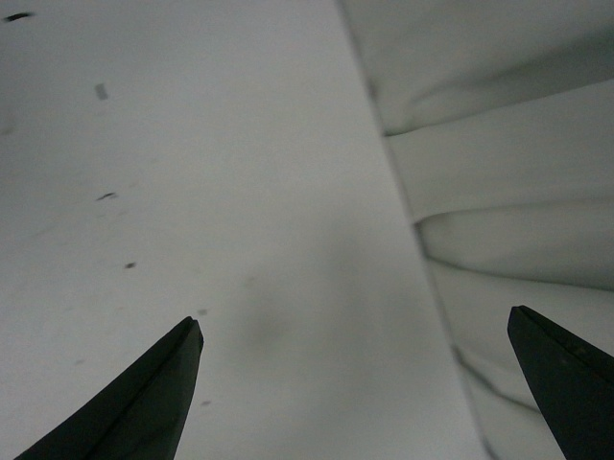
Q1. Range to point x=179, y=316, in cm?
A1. 26.5 cm

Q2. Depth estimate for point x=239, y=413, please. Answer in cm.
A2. 28.2 cm

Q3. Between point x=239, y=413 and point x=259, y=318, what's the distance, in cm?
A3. 7.1 cm

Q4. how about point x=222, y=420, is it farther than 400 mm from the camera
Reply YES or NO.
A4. NO

